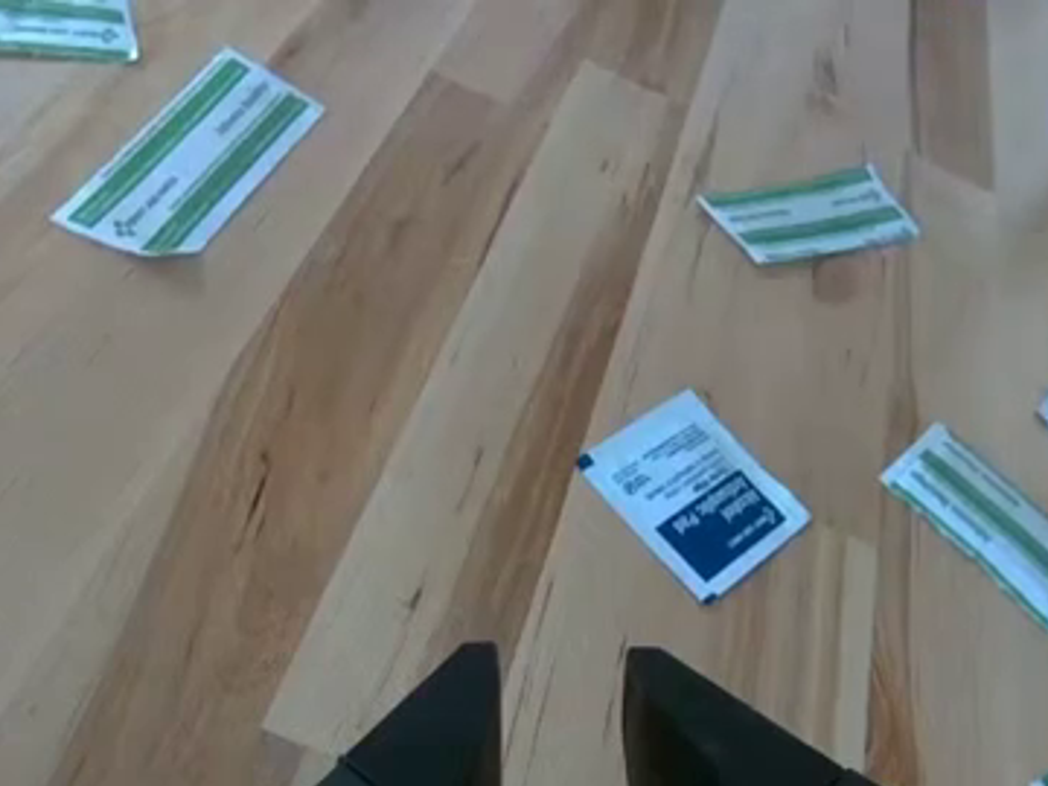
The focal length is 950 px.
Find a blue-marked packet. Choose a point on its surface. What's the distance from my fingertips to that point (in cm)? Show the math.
Where the fingertips would meet: pixel (580, 697), depth: about 11.0 cm
Blue-marked packet: pixel (691, 493), depth: about 25.1 cm
Forward = object depth - fingertip depth = 25.1 - 11.0 = 14.1 cm
Right of the fingertips: about 4.3 cm
Down from the fingertips: about -2.9 cm
Total distance = sqrt(forward^2 + right^2 + down^2) = sqrt(14.1^2 + 4.3^2 + (-2.9)^2) = 15.0 cm
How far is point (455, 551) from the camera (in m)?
0.22
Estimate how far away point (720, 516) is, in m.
0.25
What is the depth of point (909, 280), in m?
0.33
